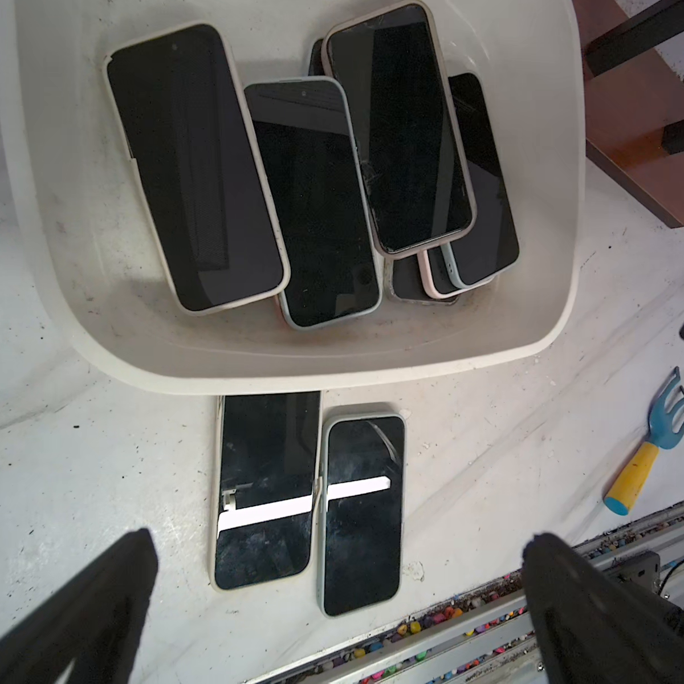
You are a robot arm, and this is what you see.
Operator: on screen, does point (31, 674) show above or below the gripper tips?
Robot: below
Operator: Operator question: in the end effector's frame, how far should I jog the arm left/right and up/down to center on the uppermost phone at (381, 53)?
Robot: right by 2.5 centimeters, then up by 13.1 centimeters
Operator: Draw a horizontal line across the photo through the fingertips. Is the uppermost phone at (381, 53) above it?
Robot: yes
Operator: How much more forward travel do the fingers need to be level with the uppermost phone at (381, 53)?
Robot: 25.0 centimeters
